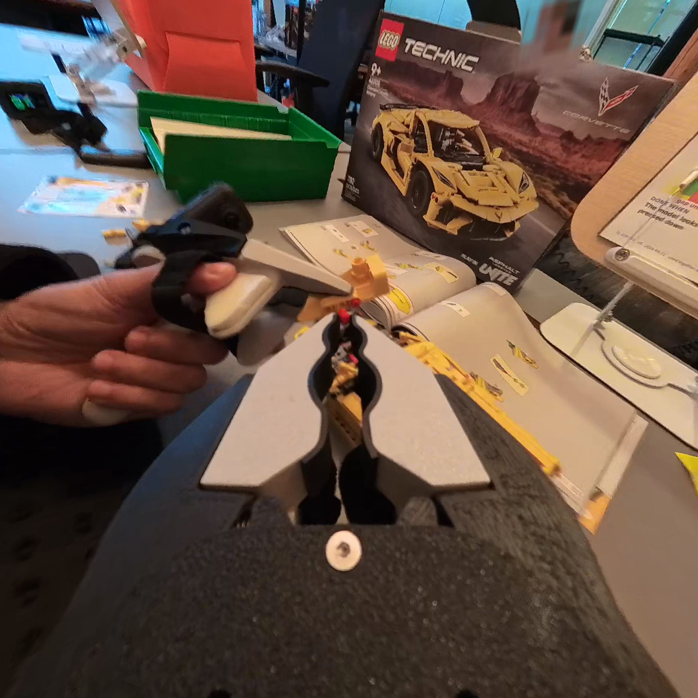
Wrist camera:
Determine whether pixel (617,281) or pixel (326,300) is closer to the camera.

pixel (326,300)

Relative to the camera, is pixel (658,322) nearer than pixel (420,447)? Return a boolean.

false

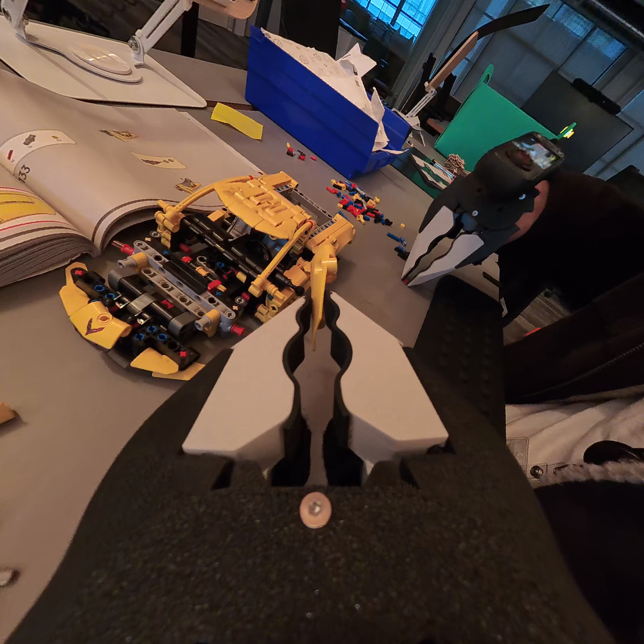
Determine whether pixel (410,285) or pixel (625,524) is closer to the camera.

pixel (625,524)

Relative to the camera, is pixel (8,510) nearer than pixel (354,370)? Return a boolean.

false

